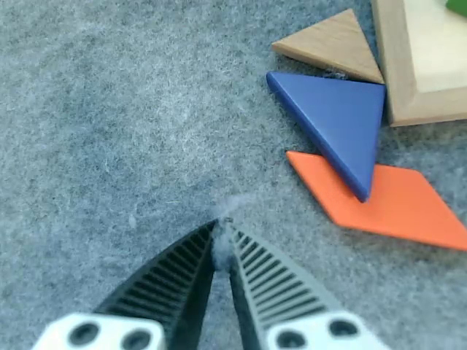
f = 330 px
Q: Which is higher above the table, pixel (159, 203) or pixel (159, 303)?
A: Pixel (159, 303)
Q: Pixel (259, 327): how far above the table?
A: 2.2 inches
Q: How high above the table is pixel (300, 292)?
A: 1.8 inches
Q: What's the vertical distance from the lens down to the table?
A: 5.4 inches
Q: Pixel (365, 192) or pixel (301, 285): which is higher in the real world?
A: Pixel (301, 285)
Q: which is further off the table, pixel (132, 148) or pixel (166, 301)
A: Pixel (166, 301)
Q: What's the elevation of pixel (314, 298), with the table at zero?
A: 1.8 inches
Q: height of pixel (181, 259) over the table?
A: 1.5 inches
